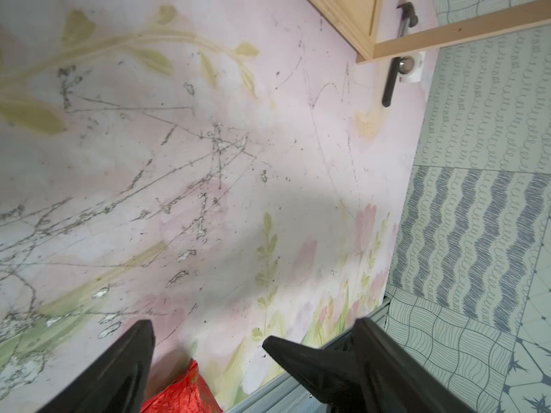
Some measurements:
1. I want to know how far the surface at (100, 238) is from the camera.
0.146 metres
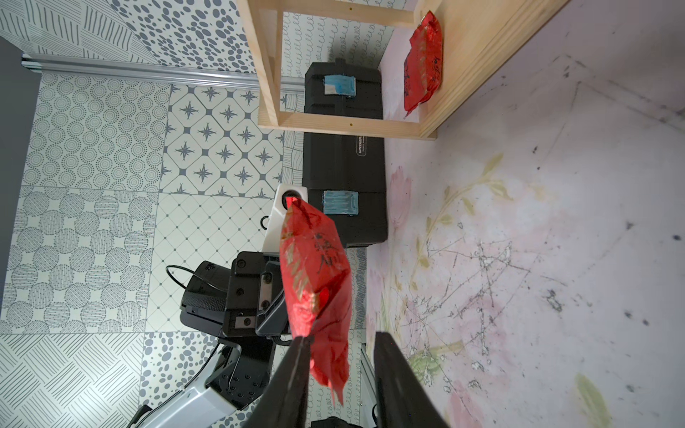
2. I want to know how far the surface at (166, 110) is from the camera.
0.696 metres
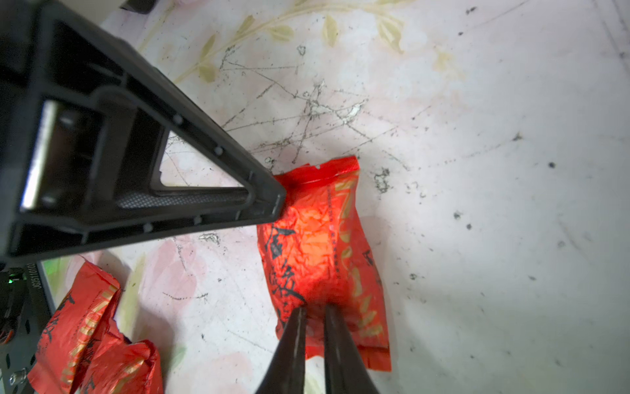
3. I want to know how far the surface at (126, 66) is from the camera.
0.060 metres
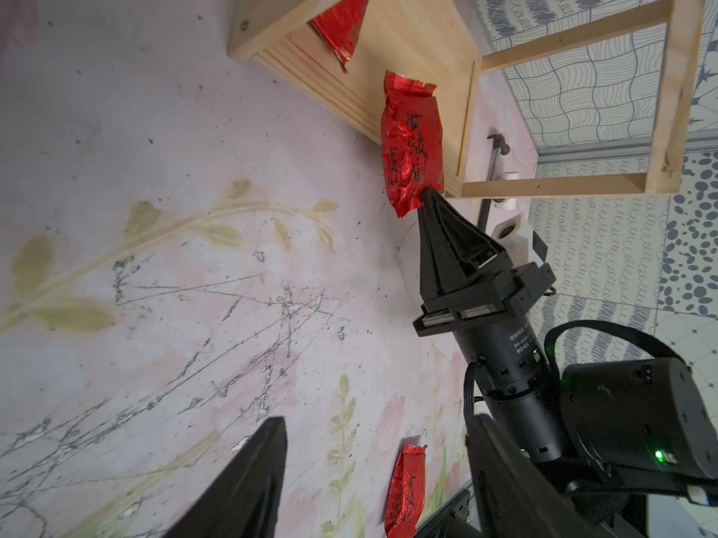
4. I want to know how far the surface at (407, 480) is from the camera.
0.375 metres
